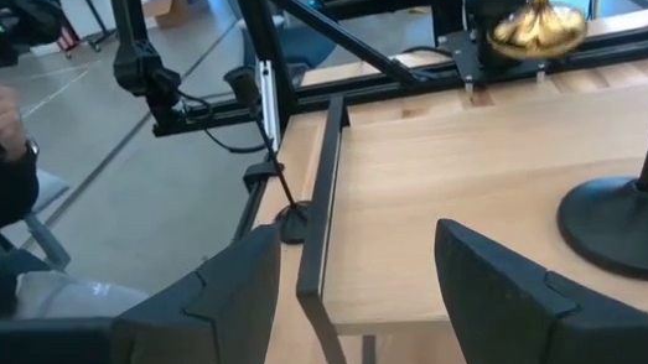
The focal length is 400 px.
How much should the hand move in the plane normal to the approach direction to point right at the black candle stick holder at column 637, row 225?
right: 0.14 m; down: 0.04 m

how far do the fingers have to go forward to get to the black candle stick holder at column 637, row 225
approximately 0.08 m

